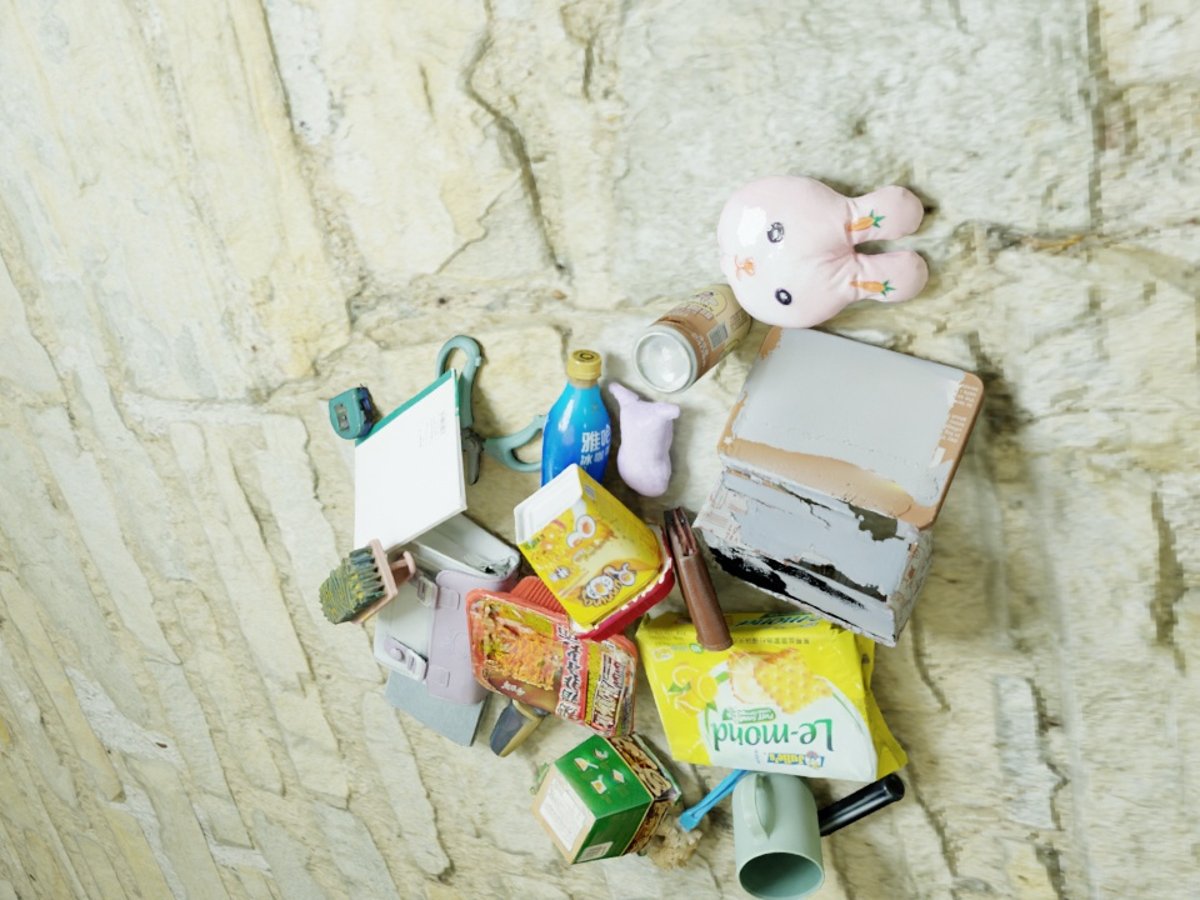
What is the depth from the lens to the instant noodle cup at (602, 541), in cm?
104.4
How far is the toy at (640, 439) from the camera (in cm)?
105.5
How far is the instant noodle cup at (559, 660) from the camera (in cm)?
117.8
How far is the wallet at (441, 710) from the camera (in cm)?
137.6
